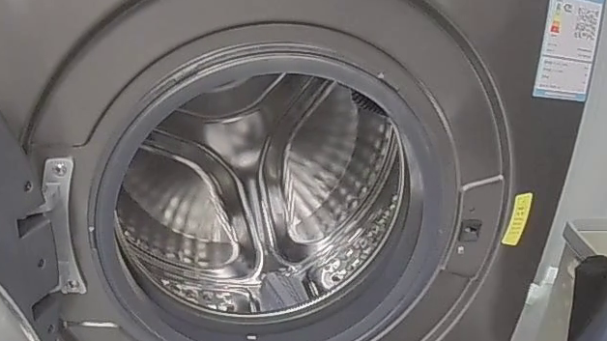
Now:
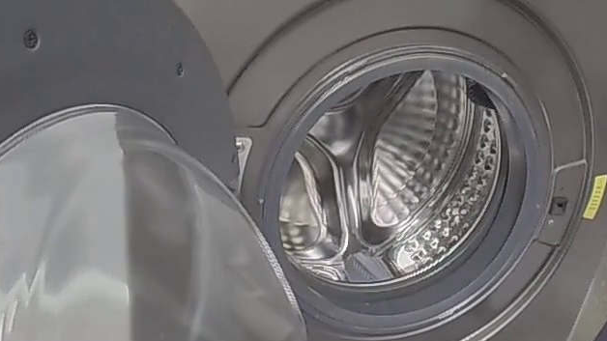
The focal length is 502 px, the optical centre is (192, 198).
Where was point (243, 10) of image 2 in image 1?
[46, 15]
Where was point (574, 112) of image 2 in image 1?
[484, 120]
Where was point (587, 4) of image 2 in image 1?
out of view
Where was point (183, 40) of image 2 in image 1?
out of view
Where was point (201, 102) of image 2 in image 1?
out of view
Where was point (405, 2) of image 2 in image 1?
out of view
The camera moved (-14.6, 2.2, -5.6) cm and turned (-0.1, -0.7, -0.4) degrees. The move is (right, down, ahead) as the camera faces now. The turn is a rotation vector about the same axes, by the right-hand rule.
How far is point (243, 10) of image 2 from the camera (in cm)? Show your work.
Match in image 1: (46, 15)
Lens distortion: too large to triangulate
Depth ~ 40.9 cm
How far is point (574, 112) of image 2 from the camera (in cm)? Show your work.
Match in image 1: (484, 120)
Lens distortion: too large to triangulate
Depth ~ 45.4 cm
